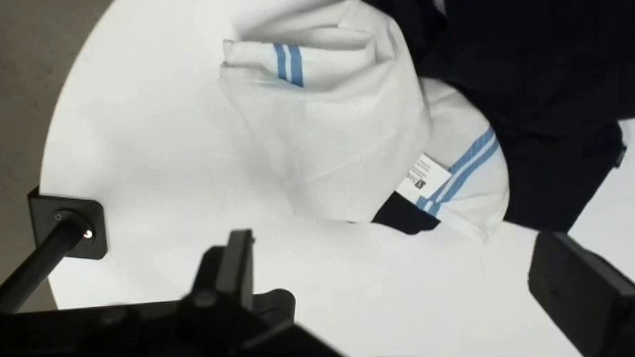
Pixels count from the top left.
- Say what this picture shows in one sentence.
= A crumpled white cloth with blue stripes lies beside dark fabric on a white table, with parts of a black gripper at the bottom.
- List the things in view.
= White striped cloth, dark fabric, white table, black gripper, black bracket with a rod
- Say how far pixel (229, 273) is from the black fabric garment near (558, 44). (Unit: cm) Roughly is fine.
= 37
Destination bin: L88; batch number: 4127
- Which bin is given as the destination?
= Bin L88
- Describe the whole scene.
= The view looks down on a white table with a curved edge, where a rumpled white cloth with blue stripes and a small printed tag lies next to a pile of dark fabric. Black gripper parts show along the bottom and right, and a black bracket with a rod is at the table's left edge. A grey-brown floor can be seen beyond the table.
